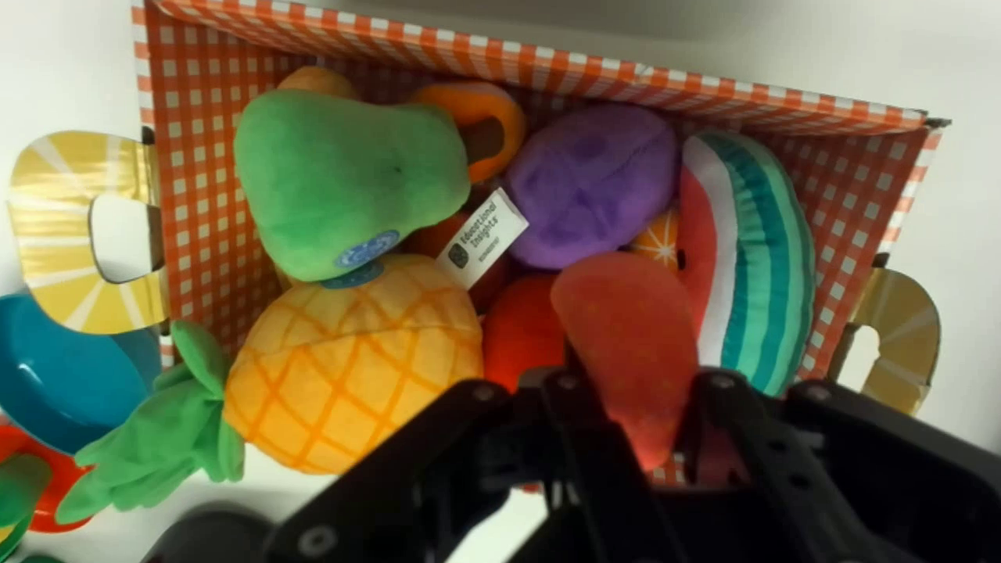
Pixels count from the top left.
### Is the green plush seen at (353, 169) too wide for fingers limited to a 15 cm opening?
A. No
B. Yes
A

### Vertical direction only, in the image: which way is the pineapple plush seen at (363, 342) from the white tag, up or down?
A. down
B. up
A

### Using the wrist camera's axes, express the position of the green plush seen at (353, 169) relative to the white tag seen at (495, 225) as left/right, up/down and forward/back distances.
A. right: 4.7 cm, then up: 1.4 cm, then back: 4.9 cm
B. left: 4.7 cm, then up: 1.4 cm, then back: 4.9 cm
B

